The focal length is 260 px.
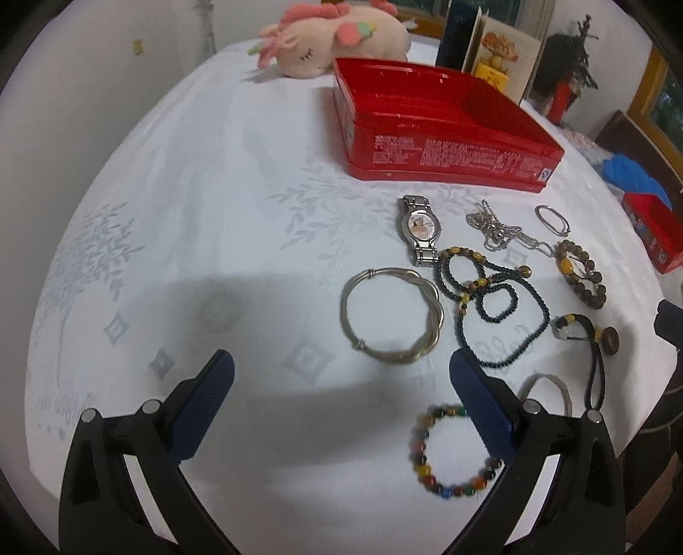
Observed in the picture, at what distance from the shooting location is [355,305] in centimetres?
16.8

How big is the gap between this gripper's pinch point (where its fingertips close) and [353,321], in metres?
0.03

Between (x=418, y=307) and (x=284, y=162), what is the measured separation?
185mm

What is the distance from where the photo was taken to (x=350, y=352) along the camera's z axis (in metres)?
0.15

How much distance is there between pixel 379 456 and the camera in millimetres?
123

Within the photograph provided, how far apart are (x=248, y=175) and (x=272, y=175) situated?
2.5 cm

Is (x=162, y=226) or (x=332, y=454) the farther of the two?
(x=162, y=226)

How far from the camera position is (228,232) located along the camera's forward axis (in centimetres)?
19.4

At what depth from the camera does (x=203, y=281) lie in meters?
0.17

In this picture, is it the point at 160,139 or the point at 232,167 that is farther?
the point at 160,139

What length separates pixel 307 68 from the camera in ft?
1.16

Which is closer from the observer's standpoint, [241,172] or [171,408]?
[171,408]

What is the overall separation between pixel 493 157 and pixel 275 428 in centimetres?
28.5

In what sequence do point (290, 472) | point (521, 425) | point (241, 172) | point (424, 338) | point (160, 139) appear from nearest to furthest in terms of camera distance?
point (521, 425) → point (290, 472) → point (424, 338) → point (241, 172) → point (160, 139)

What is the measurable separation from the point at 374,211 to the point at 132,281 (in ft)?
0.71

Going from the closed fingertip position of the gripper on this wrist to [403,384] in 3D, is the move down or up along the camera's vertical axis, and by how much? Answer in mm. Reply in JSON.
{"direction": "down", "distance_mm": 26}

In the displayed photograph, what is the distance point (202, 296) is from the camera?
0.17 metres

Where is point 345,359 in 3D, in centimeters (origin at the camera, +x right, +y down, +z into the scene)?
(0.2, 4.6, 15.1)

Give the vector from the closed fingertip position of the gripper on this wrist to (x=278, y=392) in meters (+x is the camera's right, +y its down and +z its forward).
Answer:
(-0.037, 0.030, 0.009)

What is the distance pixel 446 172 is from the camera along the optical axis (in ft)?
0.73

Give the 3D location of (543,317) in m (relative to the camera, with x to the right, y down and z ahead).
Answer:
(0.163, 0.030, 0.165)

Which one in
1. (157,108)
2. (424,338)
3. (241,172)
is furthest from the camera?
(157,108)

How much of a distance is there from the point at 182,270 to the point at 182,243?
27mm

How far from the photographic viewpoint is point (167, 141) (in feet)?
0.91

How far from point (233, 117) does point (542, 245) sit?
41.5 cm

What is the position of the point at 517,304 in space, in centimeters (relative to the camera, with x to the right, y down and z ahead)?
(13.3, 1.8, 16.8)

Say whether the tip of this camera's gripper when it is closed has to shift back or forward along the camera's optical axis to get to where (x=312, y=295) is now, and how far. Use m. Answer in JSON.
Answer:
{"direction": "forward", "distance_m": 0.040}
